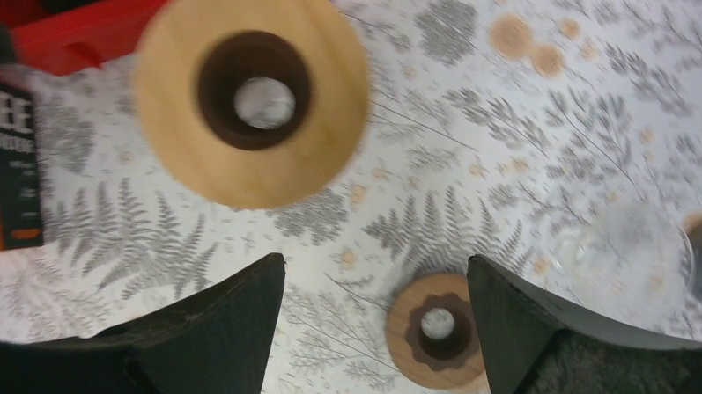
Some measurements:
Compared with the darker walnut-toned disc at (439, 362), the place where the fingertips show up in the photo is higher.
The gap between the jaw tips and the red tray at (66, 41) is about 27.0 cm.
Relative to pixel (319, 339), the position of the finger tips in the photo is higher.
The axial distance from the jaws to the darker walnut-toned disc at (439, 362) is 2.8 cm.
